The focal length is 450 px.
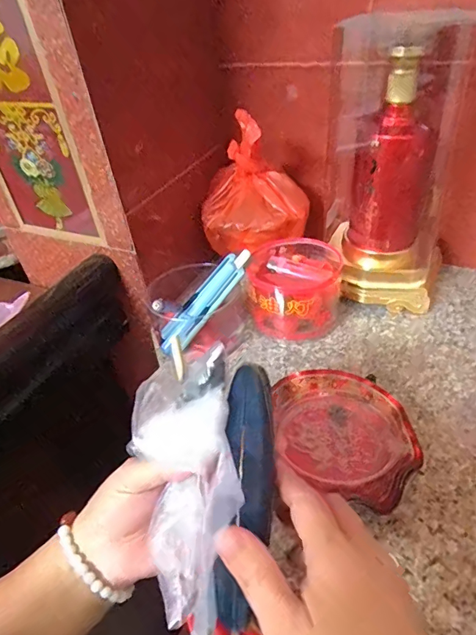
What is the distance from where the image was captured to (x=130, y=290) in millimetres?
572

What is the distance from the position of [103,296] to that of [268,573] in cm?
41.9

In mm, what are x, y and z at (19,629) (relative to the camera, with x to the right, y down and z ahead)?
(-140, 201, 282)

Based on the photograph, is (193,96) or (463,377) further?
(193,96)

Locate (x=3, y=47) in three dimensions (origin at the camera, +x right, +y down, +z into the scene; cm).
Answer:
(-22.4, -25.8, 44.1)

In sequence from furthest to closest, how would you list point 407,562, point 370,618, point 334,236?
point 334,236 → point 407,562 → point 370,618

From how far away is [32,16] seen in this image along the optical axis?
1.305 feet

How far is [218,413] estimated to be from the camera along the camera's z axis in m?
0.267

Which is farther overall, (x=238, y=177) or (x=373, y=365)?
(x=238, y=177)

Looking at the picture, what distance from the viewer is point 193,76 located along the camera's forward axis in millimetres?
584

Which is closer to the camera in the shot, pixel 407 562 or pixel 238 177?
pixel 407 562

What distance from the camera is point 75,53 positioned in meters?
0.423

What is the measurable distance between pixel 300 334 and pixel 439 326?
0.169 m

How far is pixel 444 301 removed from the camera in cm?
57.5

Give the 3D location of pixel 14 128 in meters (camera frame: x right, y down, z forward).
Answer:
(-0.237, -0.200, 0.484)

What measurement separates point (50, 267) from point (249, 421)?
45.9 cm

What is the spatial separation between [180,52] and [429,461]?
21.67 inches

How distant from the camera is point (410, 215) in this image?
531mm

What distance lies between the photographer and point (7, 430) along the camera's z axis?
0.466 m

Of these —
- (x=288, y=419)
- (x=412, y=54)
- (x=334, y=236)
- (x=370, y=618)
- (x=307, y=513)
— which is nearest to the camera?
(x=370, y=618)

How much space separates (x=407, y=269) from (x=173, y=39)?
0.396m

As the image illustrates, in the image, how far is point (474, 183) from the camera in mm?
542
